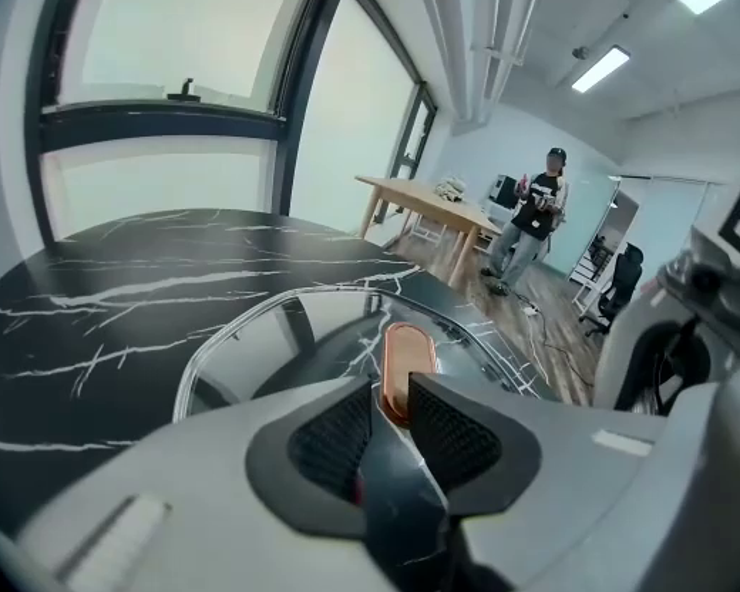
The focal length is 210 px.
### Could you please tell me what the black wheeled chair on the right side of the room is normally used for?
It is normally used for sitting on, typically while working at a desk.

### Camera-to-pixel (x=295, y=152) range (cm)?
84.9

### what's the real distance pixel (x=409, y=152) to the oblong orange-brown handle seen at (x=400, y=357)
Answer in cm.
305.5

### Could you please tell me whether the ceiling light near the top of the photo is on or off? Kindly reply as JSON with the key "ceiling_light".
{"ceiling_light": "on"}

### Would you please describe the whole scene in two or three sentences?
A gripper with dark jaws is positioned over a black, white-veined tabletop, at an oblong orange-brown piece on a clear, rimmed object that looks like a lid. Beyond it is a bright room with large frosted windows, a wooden table and a wood-look floor. A person in a dark cap stands in the background, near an office chair.

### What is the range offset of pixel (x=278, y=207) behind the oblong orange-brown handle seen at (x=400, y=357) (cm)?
84.0

